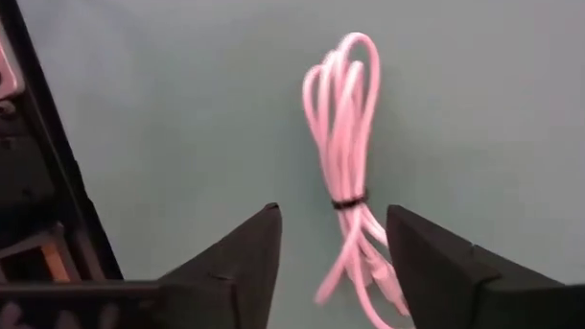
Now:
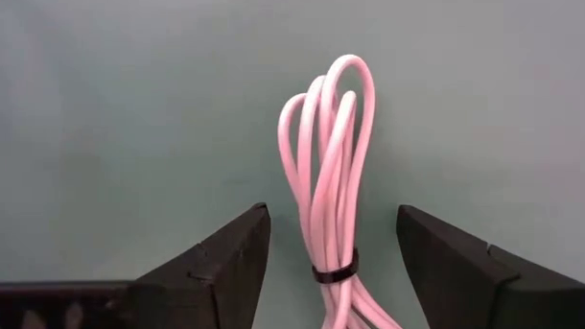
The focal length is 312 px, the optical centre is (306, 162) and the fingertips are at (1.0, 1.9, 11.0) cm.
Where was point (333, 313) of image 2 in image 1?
[346, 233]
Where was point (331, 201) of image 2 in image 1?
[344, 142]
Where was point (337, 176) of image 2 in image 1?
[349, 122]
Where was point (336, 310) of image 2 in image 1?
[349, 231]
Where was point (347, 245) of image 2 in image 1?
[359, 178]
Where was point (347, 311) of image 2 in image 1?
[358, 232]
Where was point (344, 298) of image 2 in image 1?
[356, 222]
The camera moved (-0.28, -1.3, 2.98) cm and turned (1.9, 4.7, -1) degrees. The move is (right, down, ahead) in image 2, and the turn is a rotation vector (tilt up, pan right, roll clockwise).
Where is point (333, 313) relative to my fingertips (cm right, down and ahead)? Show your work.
Match in image 1: (346, 233)
Lens distortion: small
Corrected for the turn = (346, 233) rotated by (-1.9, -4.7, 1) degrees = (319, 244)
Shift in y = 244 - 313 = -69 px
Pixels from centre = 244 - 162 = 82 px
Depth = (focal length * move down - pixels from centre * move ahead) / shift = (312 * (-1.3) - 82 * 2.98) / (-69) = (-405.6 - 244.36) / (-69) = -649.96 / (-69) = 9.4 cm
Right of the camera = (x - centre x) * depth / focal length = (333 - 306) * 9.4 / 312 = 0.8 cm
Down from the camera = (y - centre y) * depth / focal length = (313 - 162) * 9.4 / 312 = 4.5 cm
Offset = (right, down, depth) - fingertips = (0.8, 4.5, 9.4) - (1.0, 1.9, 11.0) = (-0.2, 2.6, -1.6) cm
Between the fingers? no
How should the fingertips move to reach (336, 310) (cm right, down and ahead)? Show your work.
Match in image 1: (349, 231)
Lens distortion: small
Corrected for the turn = (349, 231) rotated by (-1.9, -4.7, 1) degrees = (322, 242)
Shift in y = 242 - 310 = -68 px
Pixels from centre = 242 - 162 = 80 px
Depth = (focal length * move down - pixels from centre * move ahead) / shift = (312 * (-1.3) - 80 * 2.98) / (-68) = (-405.6 - 238.4) / (-68) = -644 / (-68) = 9.5 cm
Right of the camera = (x - centre x) * depth / focal length = (336 - 306) * 9.5 / 312 = 0.9 cm
Down from the camera = (y - centre y) * depth / focal length = (310 - 162) * 9.5 / 312 = 4.5 cm
Offset = (right, down, depth) - fingertips = (0.9, 4.5, 9.5) - (1.0, 1.9, 11.0) = (-0.1, 2.6, -1.5) cm
Between the fingers? no
